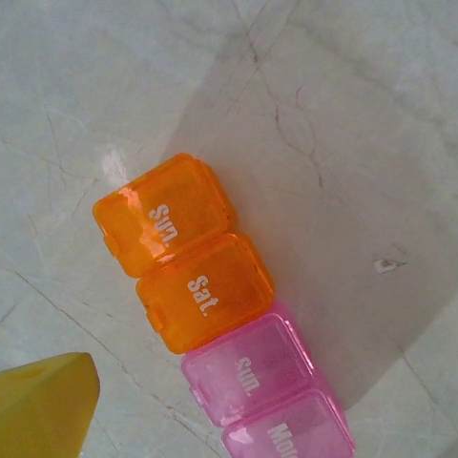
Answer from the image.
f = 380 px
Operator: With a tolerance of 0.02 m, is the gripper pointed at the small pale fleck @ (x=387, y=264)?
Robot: no
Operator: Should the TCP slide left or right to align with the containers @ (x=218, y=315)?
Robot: left
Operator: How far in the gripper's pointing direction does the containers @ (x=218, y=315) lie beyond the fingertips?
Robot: about 3.2 cm
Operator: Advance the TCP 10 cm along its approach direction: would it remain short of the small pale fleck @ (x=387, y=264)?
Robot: no
